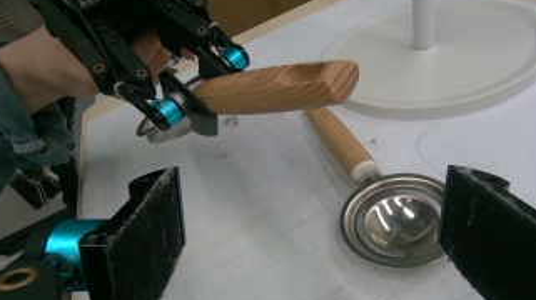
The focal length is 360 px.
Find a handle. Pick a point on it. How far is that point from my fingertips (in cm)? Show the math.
Where the fingertips would meet: at (302, 195), depth ≈ 11.2 cm
Handle: at (306, 85), depth ≈ 12.7 cm
Ahead = object depth − fingertip depth = 12.7 − 11.2 = 1.5 cm
Right of the fingertips ≈ 0.3 cm
Down from the fingertips ≈ -3.8 cm
Distance = √(ahead² + right² + down²) = √(1.5² + 0.3² + (-3.8)²) = 4.1 cm
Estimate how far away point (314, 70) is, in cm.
12.5
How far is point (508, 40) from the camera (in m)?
0.32
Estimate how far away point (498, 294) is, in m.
0.08
